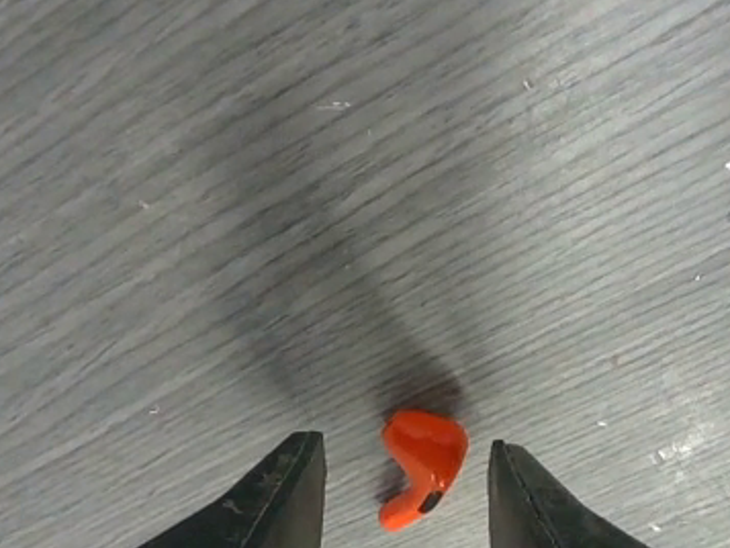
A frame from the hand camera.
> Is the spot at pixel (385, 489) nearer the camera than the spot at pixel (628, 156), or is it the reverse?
spot at pixel (628, 156)
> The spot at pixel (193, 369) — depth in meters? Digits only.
0.150
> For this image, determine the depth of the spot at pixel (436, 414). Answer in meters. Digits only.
0.155
